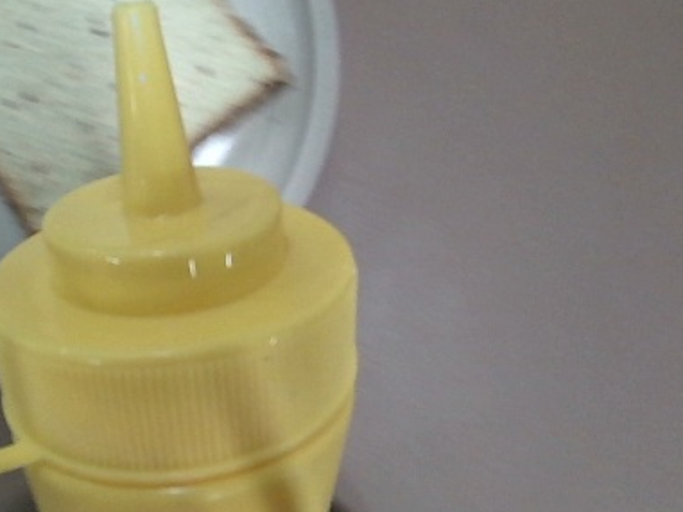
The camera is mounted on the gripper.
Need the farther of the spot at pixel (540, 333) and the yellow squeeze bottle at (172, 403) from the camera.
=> spot at pixel (540, 333)
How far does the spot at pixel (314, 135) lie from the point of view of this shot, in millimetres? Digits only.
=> 247
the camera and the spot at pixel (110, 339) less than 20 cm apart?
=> Yep
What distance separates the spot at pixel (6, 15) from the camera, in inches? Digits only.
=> 9.0
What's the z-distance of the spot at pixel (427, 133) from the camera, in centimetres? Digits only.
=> 27.9
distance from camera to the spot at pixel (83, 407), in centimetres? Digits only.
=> 9.3
